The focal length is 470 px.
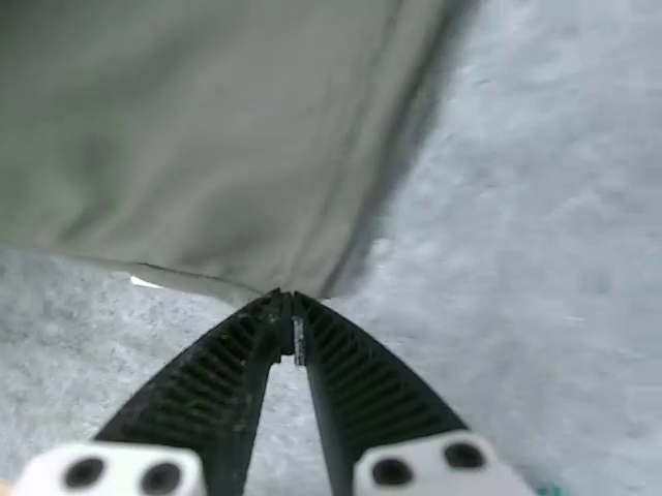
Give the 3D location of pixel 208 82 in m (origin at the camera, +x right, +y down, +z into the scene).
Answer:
(-0.040, -0.054, 0.161)

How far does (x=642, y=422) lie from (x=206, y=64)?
240 mm

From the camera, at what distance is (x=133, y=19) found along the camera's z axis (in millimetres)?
154

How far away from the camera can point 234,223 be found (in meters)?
0.18

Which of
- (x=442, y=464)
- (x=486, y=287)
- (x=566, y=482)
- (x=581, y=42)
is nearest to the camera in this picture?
(x=442, y=464)

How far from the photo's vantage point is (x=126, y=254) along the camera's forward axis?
184mm

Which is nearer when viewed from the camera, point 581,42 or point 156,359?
point 581,42

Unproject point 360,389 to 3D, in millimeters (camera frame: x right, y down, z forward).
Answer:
(7, 30, 96)

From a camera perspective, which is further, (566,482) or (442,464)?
(566,482)

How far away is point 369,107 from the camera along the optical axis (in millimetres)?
161

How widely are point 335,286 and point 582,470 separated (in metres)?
0.15

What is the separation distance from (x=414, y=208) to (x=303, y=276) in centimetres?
5.1

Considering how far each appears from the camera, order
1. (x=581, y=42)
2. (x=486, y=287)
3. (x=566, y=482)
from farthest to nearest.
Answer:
(x=566, y=482), (x=486, y=287), (x=581, y=42)

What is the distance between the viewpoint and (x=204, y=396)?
0.09 metres

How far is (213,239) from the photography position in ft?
0.59

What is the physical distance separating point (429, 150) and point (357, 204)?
0.03 m

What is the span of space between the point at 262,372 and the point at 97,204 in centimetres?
10.9

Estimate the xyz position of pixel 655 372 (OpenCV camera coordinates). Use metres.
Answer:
(0.143, 0.057, 0.203)

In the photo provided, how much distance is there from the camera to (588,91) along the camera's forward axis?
157 millimetres

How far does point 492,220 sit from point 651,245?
6.2cm

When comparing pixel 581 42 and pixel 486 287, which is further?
pixel 486 287

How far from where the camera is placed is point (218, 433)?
8.3 centimetres

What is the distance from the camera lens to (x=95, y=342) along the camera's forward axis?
20.3 centimetres
